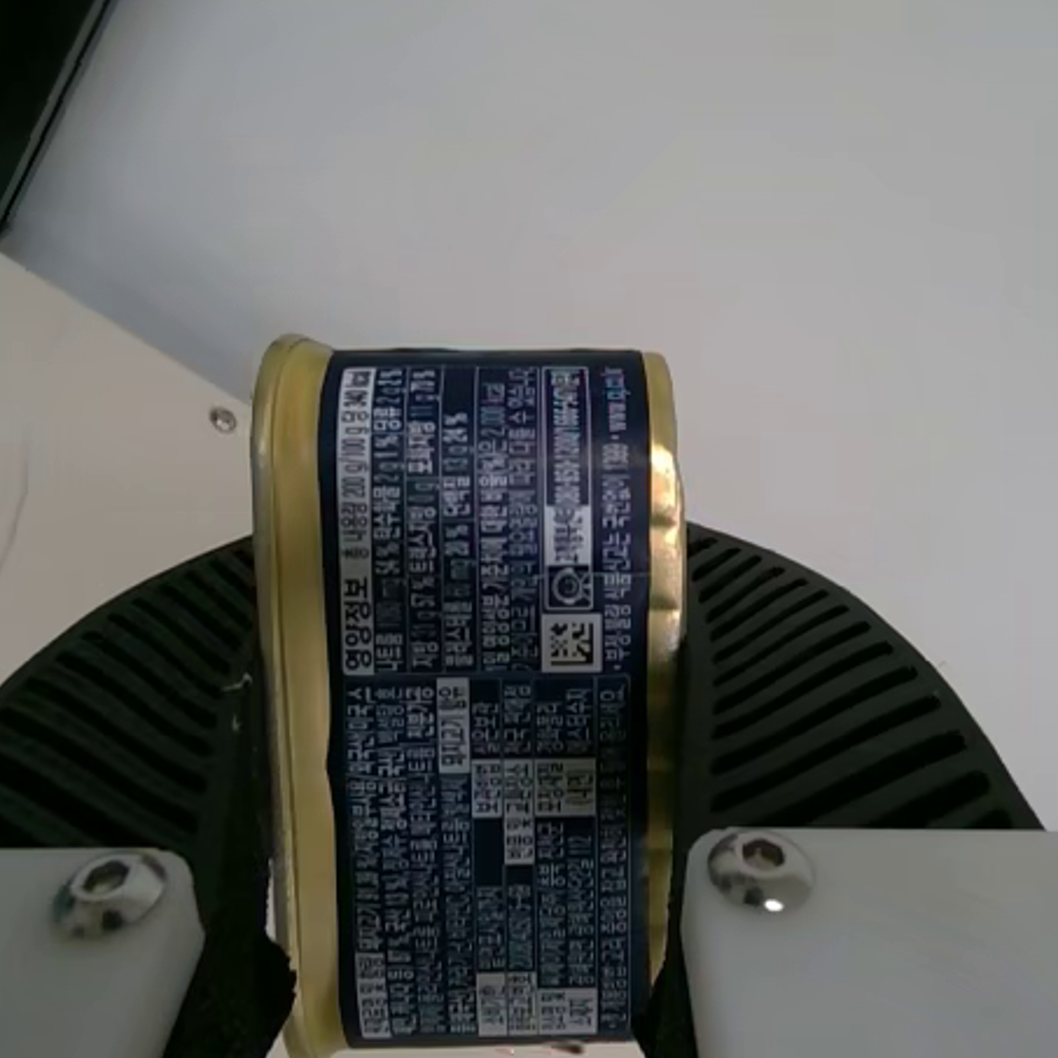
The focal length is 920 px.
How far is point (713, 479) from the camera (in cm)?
51.7
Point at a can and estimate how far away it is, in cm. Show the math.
Pixel: (484, 715)
Endpoints: (460, 351), (496, 1041)
Size in pixels = √((496 − 460)² + (1041 − 351)²) = 691 px
Real size ≈ 8.3 cm
Depth = focal length × real size ÷ size in pixels = 920 × 8.3 ÷ 691 = 11.1 cm
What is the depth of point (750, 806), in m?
0.083
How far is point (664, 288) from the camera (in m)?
0.439
